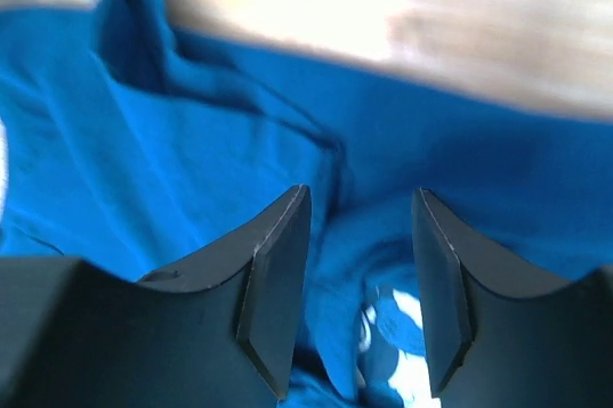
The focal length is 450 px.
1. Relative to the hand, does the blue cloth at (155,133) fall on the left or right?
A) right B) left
B
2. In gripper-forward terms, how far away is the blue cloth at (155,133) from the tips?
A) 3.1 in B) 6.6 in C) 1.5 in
C
